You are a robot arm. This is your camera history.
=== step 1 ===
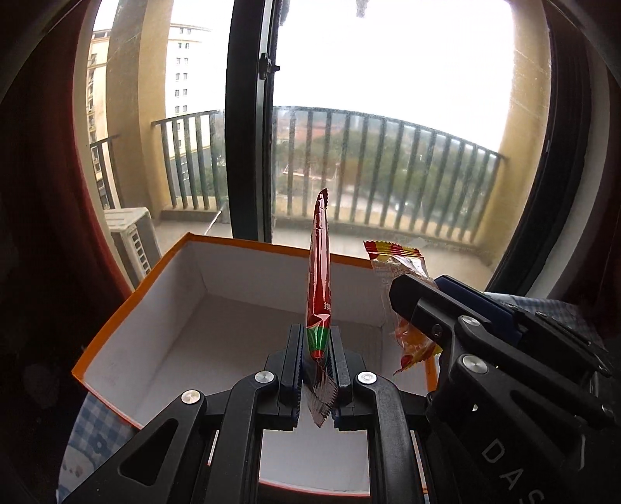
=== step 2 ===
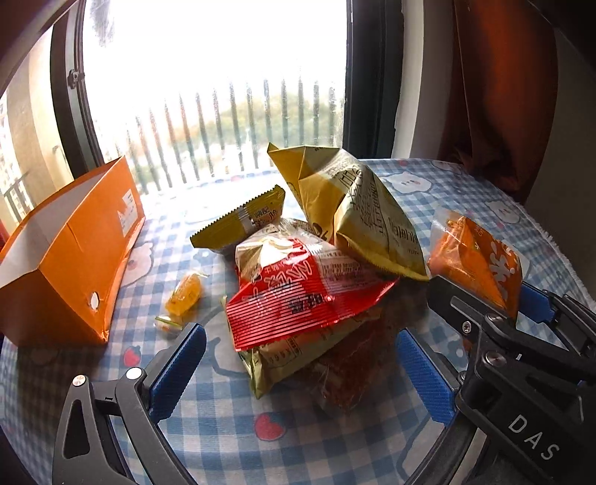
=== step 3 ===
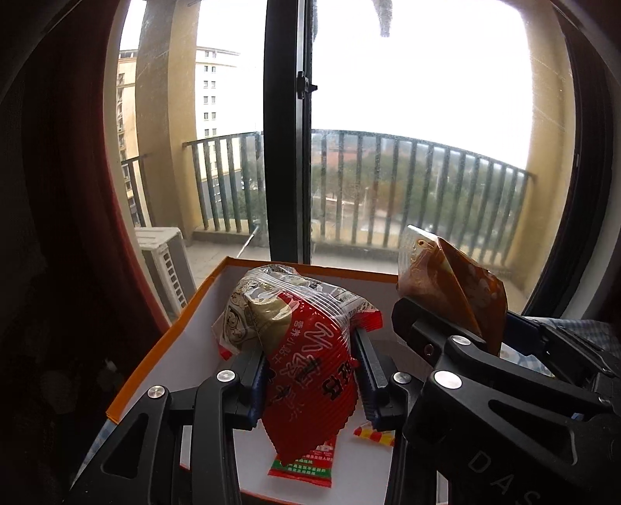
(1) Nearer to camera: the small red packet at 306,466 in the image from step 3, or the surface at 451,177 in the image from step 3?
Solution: The nearer one is the small red packet at 306,466 in the image from step 3.
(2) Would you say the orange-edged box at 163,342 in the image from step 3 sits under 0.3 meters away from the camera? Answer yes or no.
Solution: yes
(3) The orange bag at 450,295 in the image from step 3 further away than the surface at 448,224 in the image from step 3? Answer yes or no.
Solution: no
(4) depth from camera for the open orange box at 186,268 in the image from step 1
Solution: The camera is 0.289 meters from the open orange box at 186,268 in the image from step 1.
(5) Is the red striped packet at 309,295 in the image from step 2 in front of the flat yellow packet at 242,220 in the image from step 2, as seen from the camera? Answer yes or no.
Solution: yes
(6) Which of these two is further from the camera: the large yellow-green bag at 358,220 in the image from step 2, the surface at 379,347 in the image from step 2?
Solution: The surface at 379,347 in the image from step 2 is farther.
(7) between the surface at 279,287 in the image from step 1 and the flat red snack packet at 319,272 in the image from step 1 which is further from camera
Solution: The surface at 279,287 in the image from step 1 is further away.
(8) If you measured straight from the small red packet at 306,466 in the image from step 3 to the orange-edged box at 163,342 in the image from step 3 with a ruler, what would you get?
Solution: That's roughly 0.176 meters.
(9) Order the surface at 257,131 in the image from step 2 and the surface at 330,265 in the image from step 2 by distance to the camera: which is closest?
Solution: The surface at 330,265 in the image from step 2, it seems.
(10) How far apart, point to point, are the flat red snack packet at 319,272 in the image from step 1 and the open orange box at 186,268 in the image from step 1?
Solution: Looks like 0.256 meters.
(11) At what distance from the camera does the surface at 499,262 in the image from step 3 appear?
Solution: About 0.520 meters.
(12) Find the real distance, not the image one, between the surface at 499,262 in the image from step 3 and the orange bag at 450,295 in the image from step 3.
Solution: ~0.627 meters
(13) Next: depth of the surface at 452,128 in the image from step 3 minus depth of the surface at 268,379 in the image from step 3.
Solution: It's 0.294 meters deeper.
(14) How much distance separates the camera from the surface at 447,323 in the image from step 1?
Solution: It's roughly 0.074 meters from the lens.
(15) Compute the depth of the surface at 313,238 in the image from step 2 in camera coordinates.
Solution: Approximately 0.150 meters.
